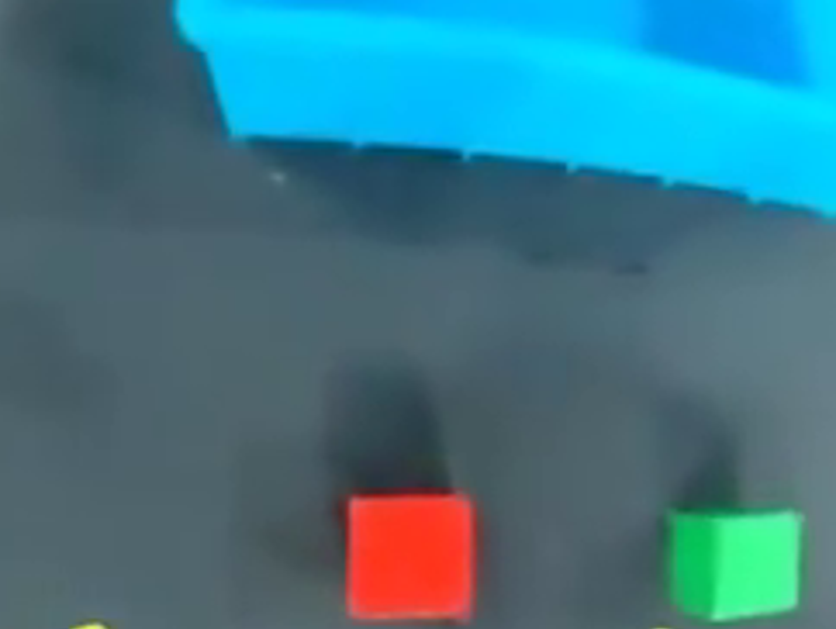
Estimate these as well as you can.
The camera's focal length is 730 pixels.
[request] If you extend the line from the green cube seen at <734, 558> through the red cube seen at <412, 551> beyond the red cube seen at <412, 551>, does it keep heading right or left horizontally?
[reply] left
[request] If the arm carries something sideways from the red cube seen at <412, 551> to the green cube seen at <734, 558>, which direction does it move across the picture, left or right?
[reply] right
